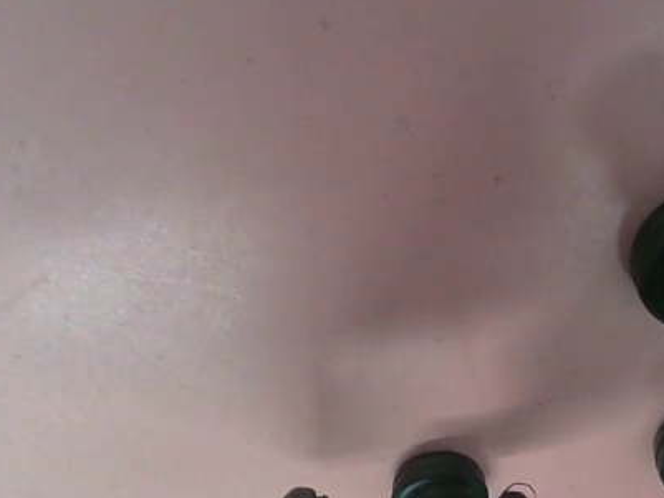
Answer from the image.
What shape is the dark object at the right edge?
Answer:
The visible part has a rounded, curved outline.
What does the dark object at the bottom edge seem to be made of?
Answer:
Black plastic or rubber
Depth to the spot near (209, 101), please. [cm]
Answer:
7.6cm.
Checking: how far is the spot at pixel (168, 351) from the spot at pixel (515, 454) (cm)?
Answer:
5.6cm.
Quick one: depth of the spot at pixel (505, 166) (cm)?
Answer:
7.7cm.
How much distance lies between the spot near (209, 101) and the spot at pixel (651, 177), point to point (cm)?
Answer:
5.3cm.
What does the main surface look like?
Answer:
It is a plain, pale pinkish surface with small dark specks and soft shadows.
